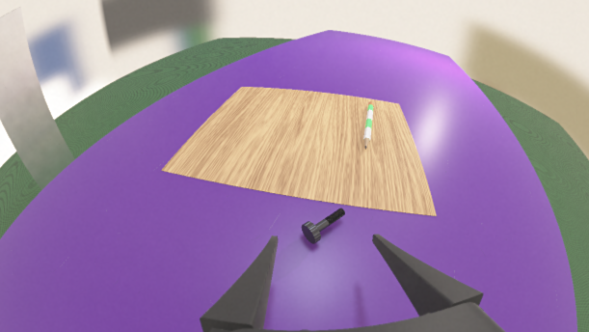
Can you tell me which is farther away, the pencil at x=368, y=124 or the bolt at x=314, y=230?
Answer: The pencil
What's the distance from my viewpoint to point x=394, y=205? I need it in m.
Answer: About 0.212 metres
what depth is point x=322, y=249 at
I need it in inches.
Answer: About 7.0 inches
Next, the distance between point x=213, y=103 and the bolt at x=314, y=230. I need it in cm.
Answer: About 31.9 centimetres
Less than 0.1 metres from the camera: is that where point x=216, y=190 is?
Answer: No
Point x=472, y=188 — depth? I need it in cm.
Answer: About 22.6 centimetres
